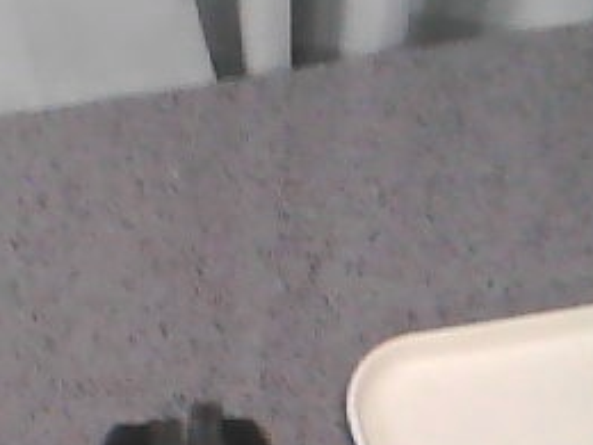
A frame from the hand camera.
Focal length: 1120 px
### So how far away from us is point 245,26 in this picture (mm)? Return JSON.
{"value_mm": 579}

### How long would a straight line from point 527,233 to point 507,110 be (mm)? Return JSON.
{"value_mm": 80}

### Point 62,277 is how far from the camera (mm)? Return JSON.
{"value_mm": 499}

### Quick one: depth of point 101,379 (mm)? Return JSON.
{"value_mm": 465}

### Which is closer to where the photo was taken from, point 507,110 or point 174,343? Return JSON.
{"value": "point 174,343"}

